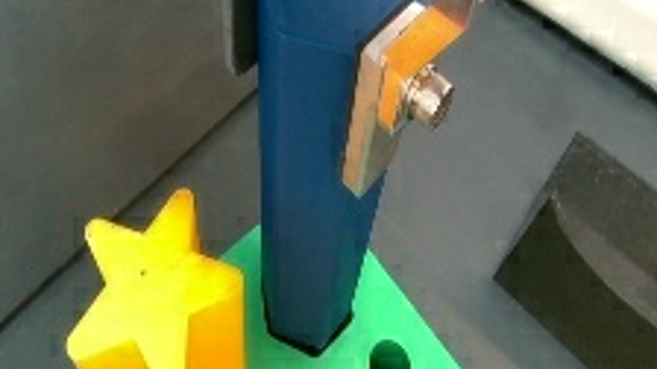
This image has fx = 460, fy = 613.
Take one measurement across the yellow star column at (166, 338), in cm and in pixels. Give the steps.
Physical size ≈ 5.9 cm
Opposite edges: (68, 342), (244, 336)
Apparent size = √((244 − 68)² + (342 − 336)²) = 176 px
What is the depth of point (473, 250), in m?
0.331
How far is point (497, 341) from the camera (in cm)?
30.2
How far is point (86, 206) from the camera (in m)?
0.308
